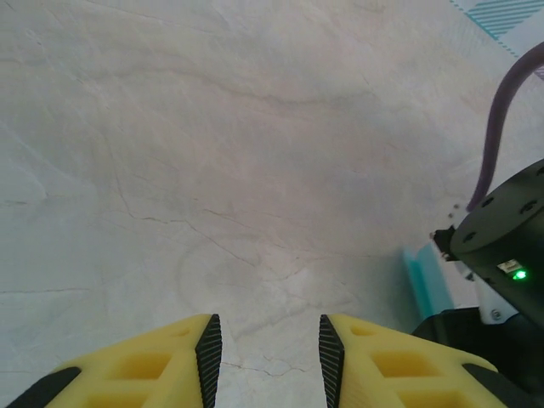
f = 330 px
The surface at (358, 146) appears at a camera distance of 329mm.
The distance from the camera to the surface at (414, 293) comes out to 314mm.
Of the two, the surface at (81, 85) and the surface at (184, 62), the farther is the surface at (184, 62).
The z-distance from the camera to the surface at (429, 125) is 398mm.
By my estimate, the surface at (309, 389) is 239mm from the camera.
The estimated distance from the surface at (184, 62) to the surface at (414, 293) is 288mm.
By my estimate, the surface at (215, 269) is 229mm from the camera.
